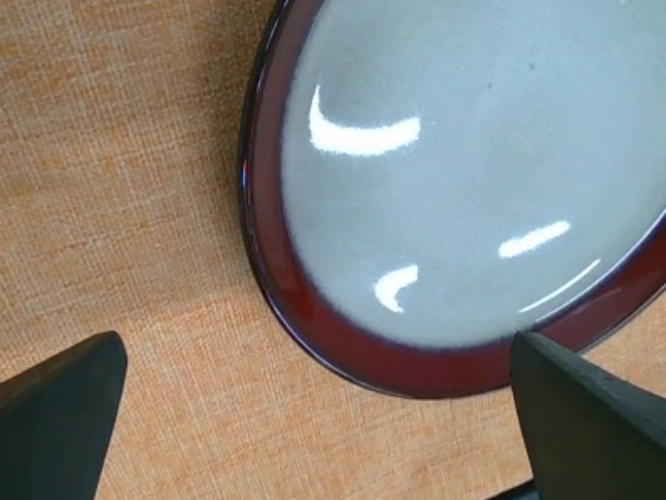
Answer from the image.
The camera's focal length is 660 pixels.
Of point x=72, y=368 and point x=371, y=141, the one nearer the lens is point x=72, y=368.
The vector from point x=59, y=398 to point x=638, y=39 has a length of 20.5 cm.
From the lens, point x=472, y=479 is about 29.8 cm away.
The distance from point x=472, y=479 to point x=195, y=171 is 19.5 cm.
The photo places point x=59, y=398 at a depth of 11.2 cm.
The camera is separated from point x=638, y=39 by 21.8 cm.
